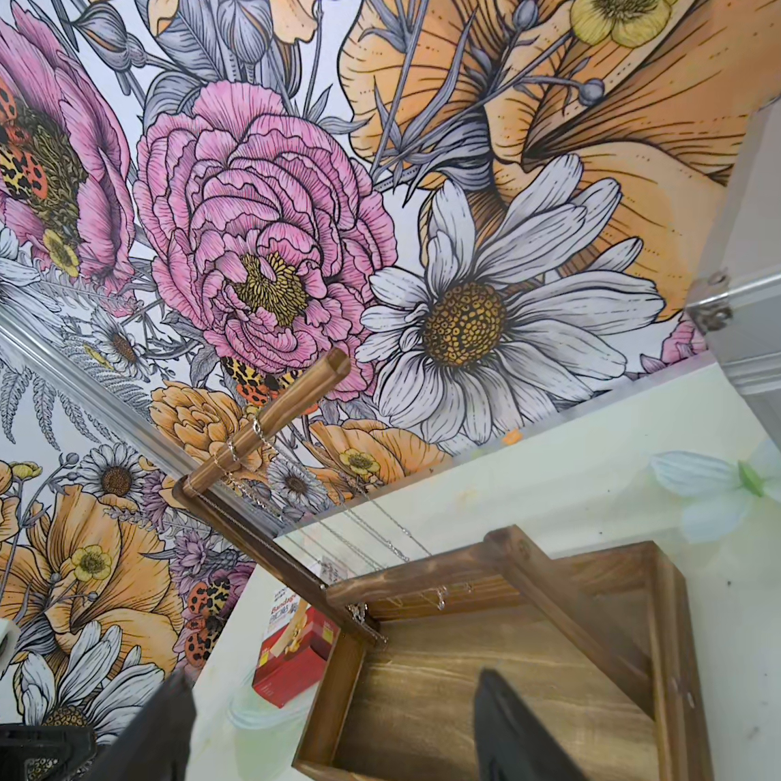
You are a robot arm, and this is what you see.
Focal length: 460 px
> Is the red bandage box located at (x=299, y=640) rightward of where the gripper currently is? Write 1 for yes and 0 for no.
0
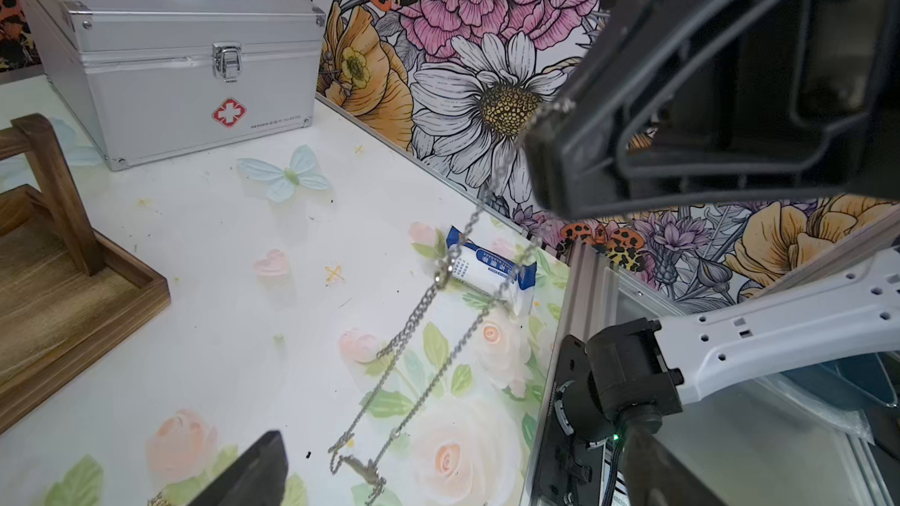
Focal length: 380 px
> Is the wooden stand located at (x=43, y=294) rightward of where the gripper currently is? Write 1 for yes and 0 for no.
0
